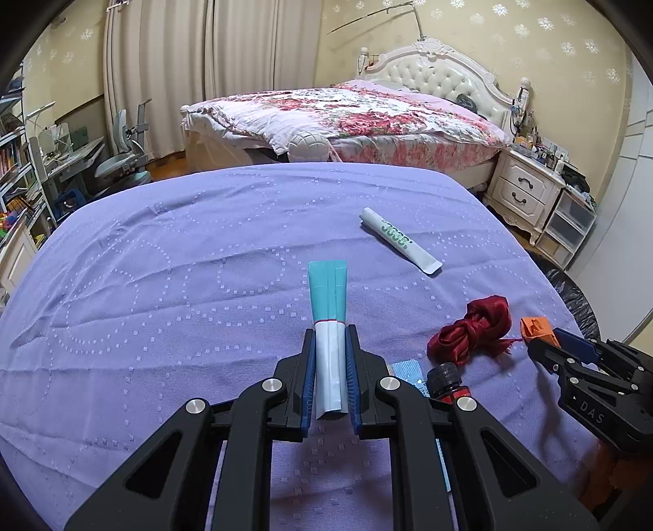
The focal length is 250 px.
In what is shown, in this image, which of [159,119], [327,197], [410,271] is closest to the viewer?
[410,271]

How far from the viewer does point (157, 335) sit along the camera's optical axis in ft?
0.479

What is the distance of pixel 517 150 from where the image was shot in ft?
4.170

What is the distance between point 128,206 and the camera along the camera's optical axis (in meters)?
0.269

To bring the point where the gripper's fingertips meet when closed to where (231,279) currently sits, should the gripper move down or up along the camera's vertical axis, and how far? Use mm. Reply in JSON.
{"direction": "up", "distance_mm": 31}

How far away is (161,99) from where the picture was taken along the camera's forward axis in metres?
1.585

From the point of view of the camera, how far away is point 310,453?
109mm

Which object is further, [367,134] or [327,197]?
[367,134]

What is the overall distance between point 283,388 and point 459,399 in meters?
0.058

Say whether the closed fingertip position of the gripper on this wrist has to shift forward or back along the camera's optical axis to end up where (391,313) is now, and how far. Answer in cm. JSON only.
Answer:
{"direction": "forward", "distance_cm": 4.7}

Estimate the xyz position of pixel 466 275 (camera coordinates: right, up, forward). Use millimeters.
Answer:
(127, -1, 210)

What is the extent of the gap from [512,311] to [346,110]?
0.853 metres

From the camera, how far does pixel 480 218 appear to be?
0.947 ft

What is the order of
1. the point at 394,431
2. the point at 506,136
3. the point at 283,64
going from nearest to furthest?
1. the point at 394,431
2. the point at 506,136
3. the point at 283,64

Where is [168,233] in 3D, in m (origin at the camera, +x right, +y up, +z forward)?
(-0.175, 0.044, 0.229)

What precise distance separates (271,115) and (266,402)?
72.4 centimetres

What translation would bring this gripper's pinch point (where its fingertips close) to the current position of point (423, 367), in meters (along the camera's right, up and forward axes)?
(0.061, -0.026, 0.017)

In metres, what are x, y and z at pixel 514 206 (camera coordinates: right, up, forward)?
(1.333, 0.494, 1.402)

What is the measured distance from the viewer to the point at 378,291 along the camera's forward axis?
19.1cm

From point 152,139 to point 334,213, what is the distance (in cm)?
275.0

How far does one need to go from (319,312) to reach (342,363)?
1.15 inches

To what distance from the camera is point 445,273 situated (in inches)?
8.30

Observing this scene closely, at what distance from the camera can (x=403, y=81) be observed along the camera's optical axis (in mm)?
1876

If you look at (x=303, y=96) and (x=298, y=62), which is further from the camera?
(x=298, y=62)

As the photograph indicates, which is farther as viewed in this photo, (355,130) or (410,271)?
(355,130)

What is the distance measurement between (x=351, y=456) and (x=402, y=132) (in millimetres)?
860

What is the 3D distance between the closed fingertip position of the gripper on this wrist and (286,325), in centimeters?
4.5
